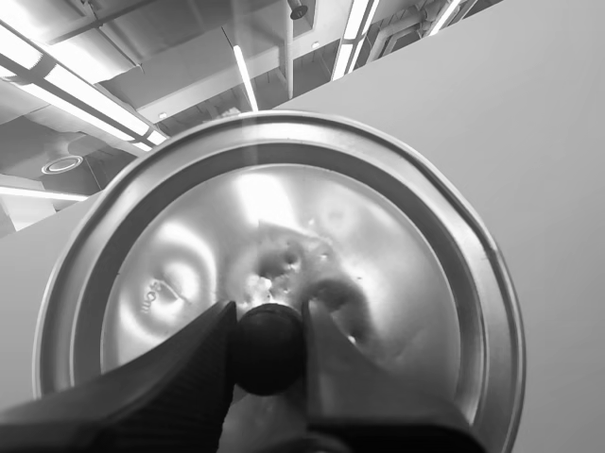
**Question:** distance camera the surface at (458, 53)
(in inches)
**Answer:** 11.8 inches.

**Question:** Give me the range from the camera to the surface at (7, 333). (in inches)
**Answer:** Its depth is about 9.6 inches.

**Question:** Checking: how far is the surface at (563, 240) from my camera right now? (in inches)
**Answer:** 10.3 inches.

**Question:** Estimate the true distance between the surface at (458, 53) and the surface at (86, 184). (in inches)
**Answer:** 114.1 inches

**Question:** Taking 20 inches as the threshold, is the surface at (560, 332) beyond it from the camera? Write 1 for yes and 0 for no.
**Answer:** 0

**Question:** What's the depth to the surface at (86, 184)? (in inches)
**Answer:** It's about 103.3 inches away.

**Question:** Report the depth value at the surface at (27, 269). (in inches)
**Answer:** Depth: 9.8 inches.

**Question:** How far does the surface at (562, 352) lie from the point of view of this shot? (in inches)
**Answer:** I'd say 9.6 inches.

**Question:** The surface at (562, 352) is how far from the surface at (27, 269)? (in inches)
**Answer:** My estimate is 14.4 inches.

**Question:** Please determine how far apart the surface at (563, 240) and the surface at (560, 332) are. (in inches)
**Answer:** 2.6 inches

